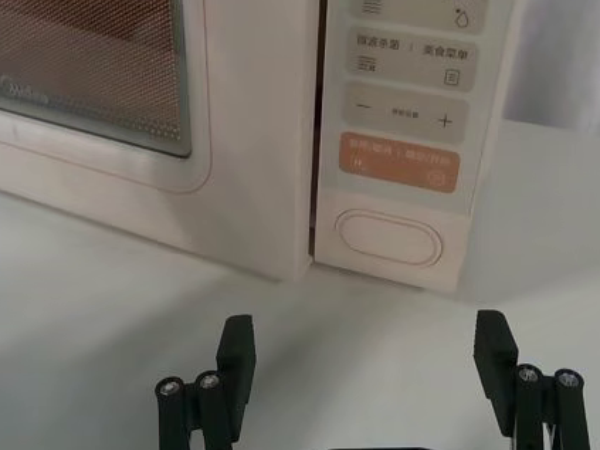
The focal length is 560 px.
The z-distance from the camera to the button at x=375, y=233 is 298 mm.
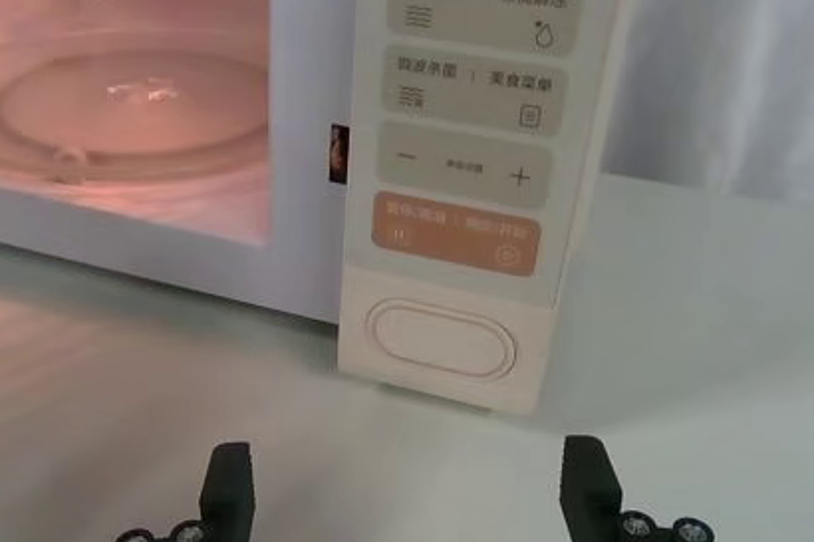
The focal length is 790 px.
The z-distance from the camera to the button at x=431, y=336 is 298 mm.
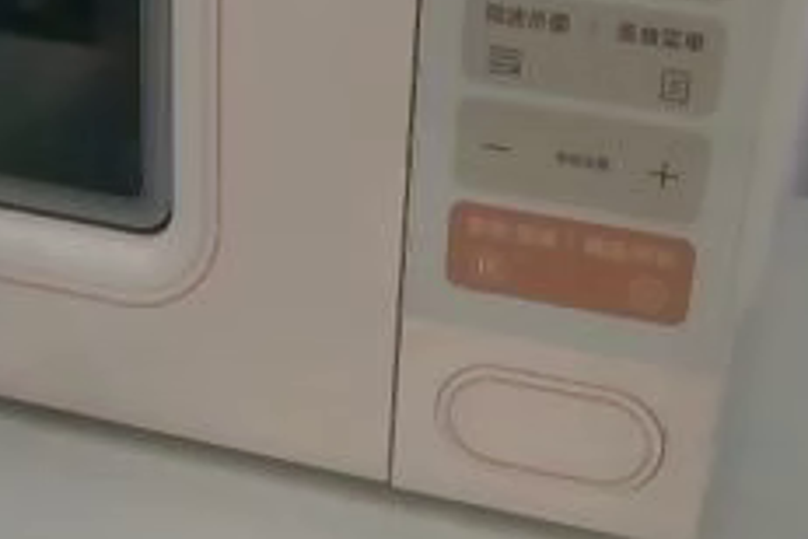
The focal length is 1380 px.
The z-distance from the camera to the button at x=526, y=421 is 348 mm.
